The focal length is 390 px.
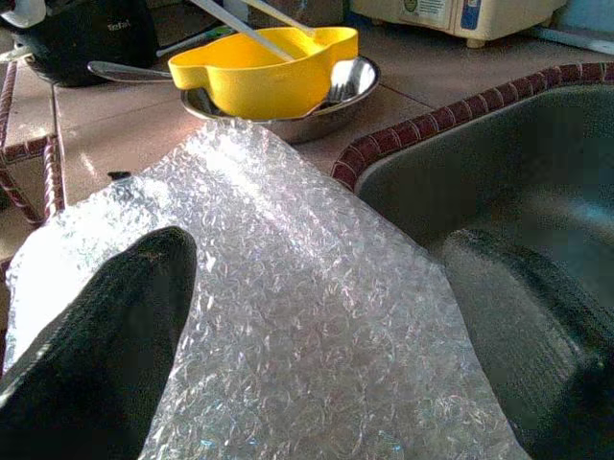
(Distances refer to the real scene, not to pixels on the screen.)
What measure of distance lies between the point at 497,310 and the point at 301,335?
0.070 meters

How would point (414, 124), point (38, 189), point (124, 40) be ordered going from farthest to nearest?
point (124, 40) > point (38, 189) > point (414, 124)

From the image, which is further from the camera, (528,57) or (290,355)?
(528,57)

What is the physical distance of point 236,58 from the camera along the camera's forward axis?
32.1 centimetres

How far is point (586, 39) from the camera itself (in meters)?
0.368

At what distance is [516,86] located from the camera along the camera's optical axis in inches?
13.16

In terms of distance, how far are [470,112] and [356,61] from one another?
10.3 cm

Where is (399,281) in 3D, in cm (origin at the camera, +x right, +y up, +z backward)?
(3.4, -2.0, -14.0)

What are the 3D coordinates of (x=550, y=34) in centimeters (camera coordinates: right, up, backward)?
(25.2, 19.7, -39.6)

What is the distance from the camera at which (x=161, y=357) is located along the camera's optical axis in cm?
7.5

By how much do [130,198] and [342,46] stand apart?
7.26 inches

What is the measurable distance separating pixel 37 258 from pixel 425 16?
0.408 m

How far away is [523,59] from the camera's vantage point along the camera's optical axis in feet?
1.217

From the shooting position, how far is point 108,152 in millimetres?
320

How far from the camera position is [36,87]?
1.588 feet

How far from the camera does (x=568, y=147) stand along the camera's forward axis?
14.34 inches

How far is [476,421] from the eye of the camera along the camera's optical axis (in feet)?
0.335

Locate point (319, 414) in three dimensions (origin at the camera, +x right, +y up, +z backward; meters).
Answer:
(0.004, -0.054, -0.110)

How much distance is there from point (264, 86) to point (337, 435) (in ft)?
0.735

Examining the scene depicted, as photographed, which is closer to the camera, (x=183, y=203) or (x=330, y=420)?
(x=330, y=420)

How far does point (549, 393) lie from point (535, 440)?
11mm

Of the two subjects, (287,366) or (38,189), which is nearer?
(287,366)

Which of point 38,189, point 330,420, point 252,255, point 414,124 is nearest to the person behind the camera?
point 330,420
